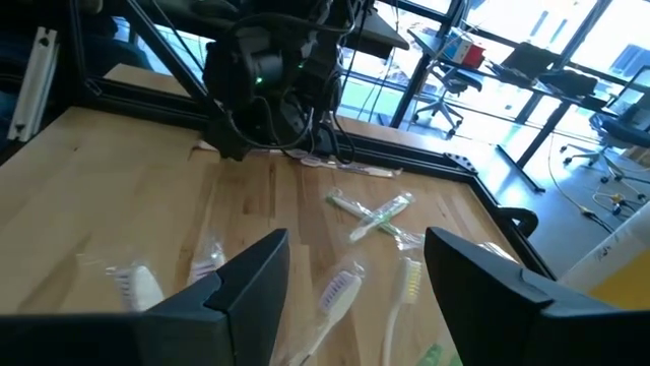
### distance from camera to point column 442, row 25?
3.13 metres.

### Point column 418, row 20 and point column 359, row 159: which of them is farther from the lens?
Point column 418, row 20.

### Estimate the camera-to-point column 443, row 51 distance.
2.07 metres.

